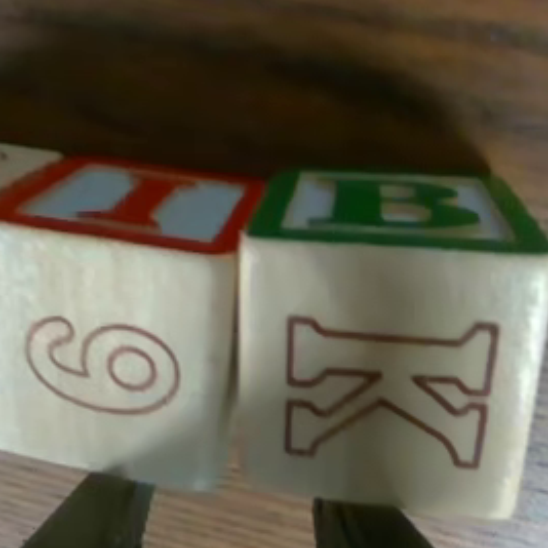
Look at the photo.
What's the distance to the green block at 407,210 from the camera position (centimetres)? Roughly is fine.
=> ~7 centimetres
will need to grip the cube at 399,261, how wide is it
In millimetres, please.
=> ~30 millimetres
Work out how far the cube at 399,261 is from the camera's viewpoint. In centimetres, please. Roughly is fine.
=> ~6 centimetres
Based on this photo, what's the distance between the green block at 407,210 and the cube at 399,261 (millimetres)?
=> ~13 millimetres
